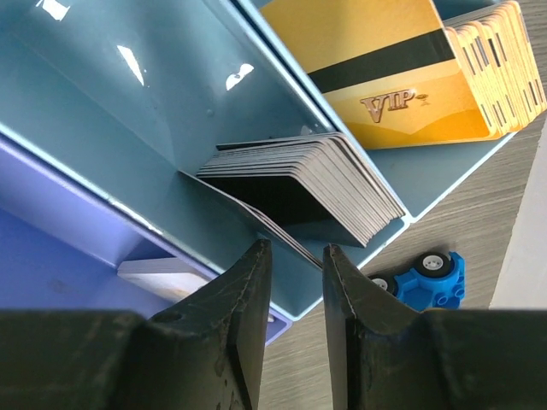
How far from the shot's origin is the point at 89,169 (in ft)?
0.439

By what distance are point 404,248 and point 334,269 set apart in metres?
0.194

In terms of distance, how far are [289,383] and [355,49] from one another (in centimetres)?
28.9

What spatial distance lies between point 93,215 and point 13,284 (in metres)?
0.048

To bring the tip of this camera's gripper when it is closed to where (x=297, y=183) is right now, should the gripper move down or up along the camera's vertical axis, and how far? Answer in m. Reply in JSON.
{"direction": "up", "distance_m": 0.026}

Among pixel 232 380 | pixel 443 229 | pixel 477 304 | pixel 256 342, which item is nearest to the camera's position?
pixel 232 380

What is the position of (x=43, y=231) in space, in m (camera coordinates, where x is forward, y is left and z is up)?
(0.207, 0.123, -0.014)

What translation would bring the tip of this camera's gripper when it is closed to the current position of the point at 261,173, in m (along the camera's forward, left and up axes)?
(0.000, 0.013, 0.030)

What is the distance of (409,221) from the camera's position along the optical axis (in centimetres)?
16.6

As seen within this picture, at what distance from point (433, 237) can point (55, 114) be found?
0.257 meters

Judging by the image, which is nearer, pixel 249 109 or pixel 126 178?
pixel 126 178

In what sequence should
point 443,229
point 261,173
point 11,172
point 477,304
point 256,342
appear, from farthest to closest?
point 477,304 → point 443,229 → point 11,172 → point 261,173 → point 256,342

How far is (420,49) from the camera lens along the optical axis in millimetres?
132

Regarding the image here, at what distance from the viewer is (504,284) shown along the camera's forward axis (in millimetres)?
342

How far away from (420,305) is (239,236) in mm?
159

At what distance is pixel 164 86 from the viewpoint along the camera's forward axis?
18.3 cm

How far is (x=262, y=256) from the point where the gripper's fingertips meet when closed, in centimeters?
2.8

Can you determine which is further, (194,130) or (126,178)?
(194,130)

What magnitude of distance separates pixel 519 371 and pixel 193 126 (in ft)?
0.609

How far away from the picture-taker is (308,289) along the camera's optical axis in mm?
179

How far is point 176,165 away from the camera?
0.201m

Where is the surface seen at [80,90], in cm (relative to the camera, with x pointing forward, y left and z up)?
(17.5, 8.8, 5.2)

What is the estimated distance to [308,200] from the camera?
14.7 centimetres

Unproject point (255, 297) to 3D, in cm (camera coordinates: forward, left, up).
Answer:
(10.2, 0.5, -2.5)

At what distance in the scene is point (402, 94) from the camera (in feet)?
0.508

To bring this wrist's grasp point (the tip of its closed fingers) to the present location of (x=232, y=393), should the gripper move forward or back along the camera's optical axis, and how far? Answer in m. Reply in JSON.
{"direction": "back", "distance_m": 0.079}

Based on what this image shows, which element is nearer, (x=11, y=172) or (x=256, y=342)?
(x=256, y=342)
